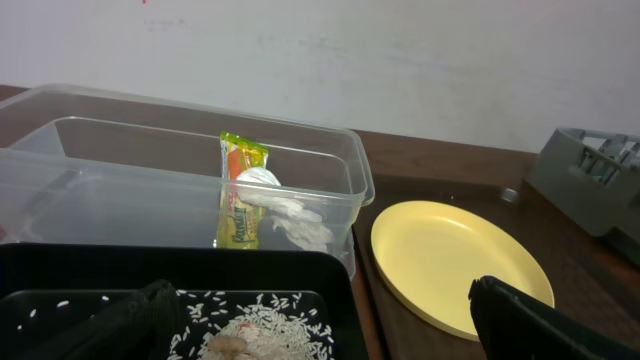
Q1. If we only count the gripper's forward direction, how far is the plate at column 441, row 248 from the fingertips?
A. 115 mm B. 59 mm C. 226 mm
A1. C.

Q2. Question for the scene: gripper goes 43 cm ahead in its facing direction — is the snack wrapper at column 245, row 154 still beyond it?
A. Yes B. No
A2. B.

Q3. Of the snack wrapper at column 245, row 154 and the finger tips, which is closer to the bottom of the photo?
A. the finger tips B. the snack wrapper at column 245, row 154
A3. A.

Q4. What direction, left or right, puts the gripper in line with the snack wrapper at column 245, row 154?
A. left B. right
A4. A.

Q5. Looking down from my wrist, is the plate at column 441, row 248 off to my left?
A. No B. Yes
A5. A.

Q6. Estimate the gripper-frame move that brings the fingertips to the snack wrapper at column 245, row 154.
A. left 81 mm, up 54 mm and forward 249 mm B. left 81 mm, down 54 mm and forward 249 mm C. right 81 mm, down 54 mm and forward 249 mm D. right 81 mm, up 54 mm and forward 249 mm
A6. B.

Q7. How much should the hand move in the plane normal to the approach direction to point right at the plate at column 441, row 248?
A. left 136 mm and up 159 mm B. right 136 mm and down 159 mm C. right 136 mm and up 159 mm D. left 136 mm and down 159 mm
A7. B.

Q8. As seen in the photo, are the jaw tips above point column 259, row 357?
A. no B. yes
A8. B.

